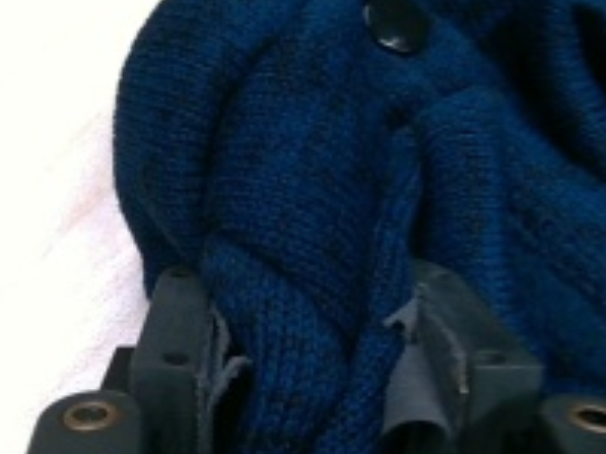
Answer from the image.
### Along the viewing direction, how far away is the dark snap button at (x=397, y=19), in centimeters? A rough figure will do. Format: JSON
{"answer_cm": 10}

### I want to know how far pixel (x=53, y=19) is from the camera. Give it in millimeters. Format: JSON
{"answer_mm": 147}

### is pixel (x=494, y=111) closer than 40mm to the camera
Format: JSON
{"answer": false}

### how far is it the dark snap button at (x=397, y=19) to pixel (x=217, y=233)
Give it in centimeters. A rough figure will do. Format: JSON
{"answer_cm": 4}

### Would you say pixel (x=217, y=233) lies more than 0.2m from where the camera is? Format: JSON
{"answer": false}

